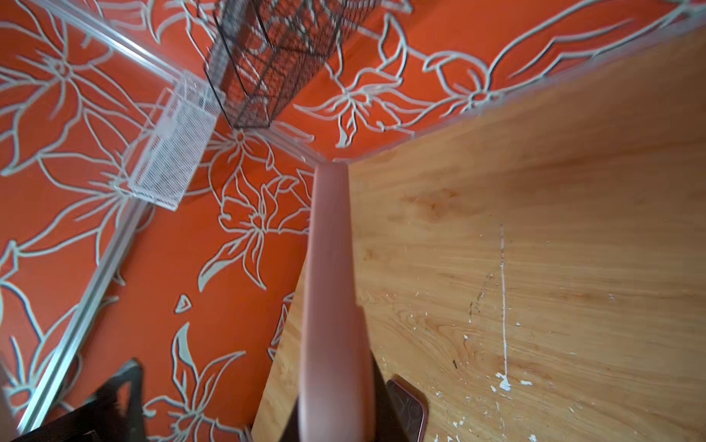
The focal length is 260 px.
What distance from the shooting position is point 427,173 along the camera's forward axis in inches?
19.21

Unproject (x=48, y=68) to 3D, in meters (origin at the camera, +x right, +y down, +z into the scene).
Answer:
(-0.624, -0.291, 0.495)

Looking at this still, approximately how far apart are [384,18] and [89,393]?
86.2cm

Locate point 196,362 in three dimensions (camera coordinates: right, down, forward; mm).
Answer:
(-389, 329, 631)

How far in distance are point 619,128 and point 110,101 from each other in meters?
0.89

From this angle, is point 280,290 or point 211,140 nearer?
point 211,140

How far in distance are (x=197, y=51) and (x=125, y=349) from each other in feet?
2.07

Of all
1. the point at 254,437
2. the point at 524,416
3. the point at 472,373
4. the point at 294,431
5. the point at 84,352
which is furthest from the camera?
the point at 254,437

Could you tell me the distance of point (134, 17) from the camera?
1.634 ft

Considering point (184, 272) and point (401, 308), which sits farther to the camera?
point (184, 272)

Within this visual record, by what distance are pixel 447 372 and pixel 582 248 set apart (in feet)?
0.66

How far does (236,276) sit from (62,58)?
0.57 m

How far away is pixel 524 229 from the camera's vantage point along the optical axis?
32.3 cm

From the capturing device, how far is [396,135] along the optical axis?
61.5 centimetres

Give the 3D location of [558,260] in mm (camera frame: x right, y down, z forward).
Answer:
(220, 39, 286)

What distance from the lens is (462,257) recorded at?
374 millimetres

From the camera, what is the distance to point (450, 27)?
36.4 cm

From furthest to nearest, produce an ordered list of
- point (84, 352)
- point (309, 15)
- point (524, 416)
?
point (84, 352) > point (309, 15) > point (524, 416)

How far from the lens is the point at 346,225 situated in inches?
3.24

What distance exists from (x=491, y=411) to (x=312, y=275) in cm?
32.2

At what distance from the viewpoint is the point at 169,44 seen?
542 millimetres

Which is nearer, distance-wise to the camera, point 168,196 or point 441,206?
point 441,206

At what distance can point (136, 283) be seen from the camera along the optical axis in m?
0.57
